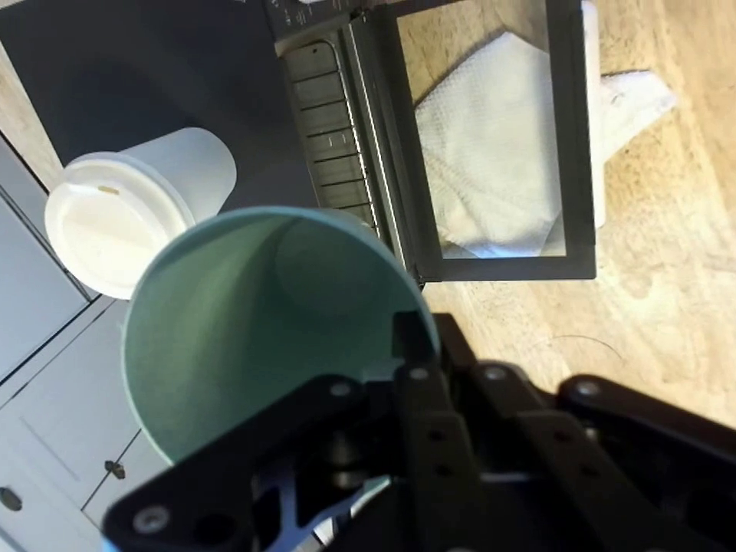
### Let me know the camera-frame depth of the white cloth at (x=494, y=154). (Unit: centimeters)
55.0 cm.

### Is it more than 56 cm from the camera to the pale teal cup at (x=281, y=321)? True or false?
False.

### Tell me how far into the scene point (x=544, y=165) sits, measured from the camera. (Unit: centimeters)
54.7 cm.

